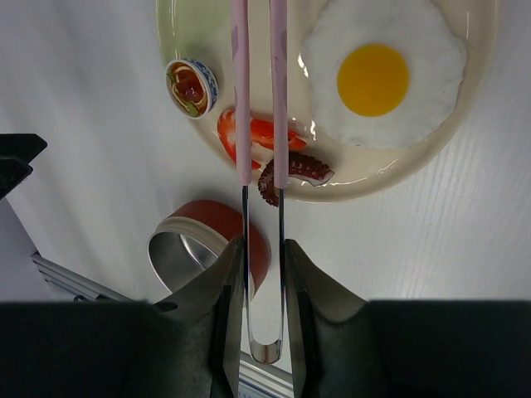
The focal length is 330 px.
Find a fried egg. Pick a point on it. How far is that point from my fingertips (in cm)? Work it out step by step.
Where the fingertips would meet: pixel (264, 244), depth ≈ 14.9 cm
Fried egg: pixel (377, 74), depth ≈ 17.7 cm
Ahead = object depth - fingertip depth = 17.7 - 14.9 = 2.8 cm
Right of the fingertips ≈ 6.1 cm
Down from the fingertips ≈ -9.0 cm
Total distance = sqrt(ahead^2 + right^2 + down^2) = sqrt(2.8^2 + 6.1^2 + (-9.0)^2) = 11.2 cm
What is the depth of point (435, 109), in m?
0.176
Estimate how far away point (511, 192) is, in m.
0.191
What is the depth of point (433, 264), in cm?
24.3
